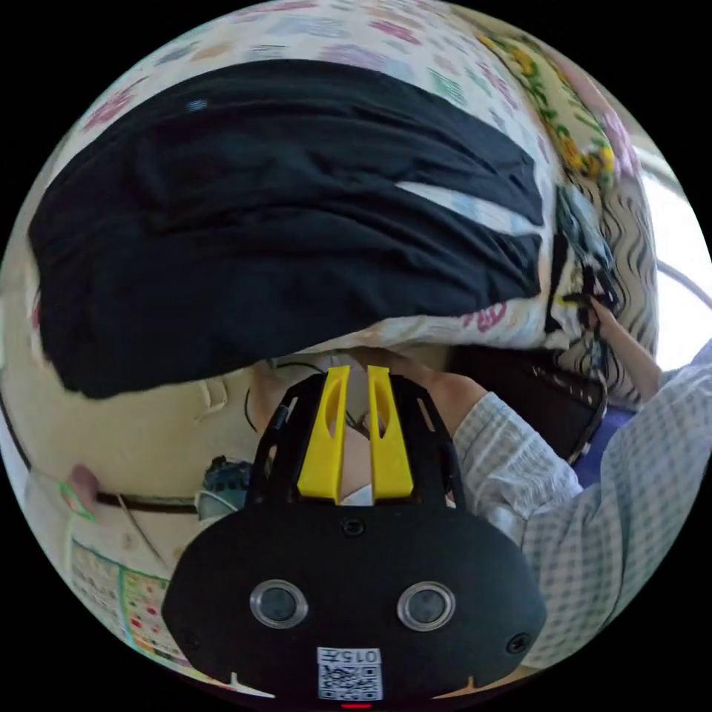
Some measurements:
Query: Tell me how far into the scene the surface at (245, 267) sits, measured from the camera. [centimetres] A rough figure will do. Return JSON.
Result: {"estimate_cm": 15}
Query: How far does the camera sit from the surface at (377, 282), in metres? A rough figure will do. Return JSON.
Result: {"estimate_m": 0.20}
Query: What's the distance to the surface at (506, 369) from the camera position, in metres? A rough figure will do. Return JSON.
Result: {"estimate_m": 0.70}
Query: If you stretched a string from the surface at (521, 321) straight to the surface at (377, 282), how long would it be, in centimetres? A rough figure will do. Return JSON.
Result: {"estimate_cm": 44}
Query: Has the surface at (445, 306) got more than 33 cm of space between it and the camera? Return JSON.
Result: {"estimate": false}
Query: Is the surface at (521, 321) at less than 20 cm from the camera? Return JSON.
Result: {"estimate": false}
